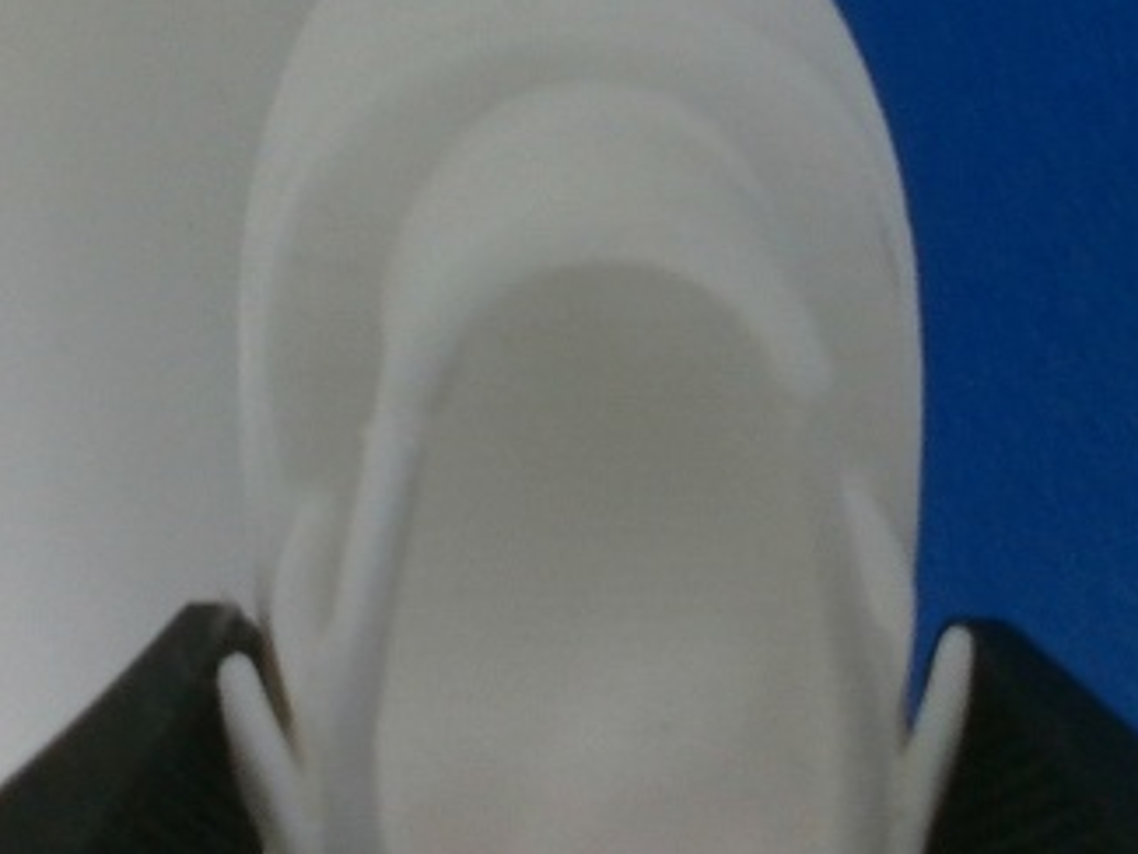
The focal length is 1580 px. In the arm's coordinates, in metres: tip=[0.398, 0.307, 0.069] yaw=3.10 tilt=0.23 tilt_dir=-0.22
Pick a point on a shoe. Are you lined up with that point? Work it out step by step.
Shoe: at (586, 488)
Going straight down, the gripper lands at: (600, 691)
Gap right in the picture ≈ -0.003 m
Gap up in the picture ≈ 0.014 m
Picture right, in the arm's axes = (cos(yaw), sin(yaw)) = (cos(3.10), sin(3.10)) = (-0.999, 0.042)
Picture up, in the arm's axes = (-sin(yaw), cos(yaw)) = (-0.042, -0.999)
Move = gap right × picture right + gap up × picture up = -0.003 × (-0.999, 0.042) + 0.014 × (-0.042, -0.999) = (0.002, -0.014) m
Target = tip + move = (0.398, 0.307) + (0.002, -0.014) = (0.400, 0.293) m
Distance to move = √(0.002² + (-0.014)²) = 0.014 m
Lined up (within 0.02 m)? 0.014 < 0.02, so yes
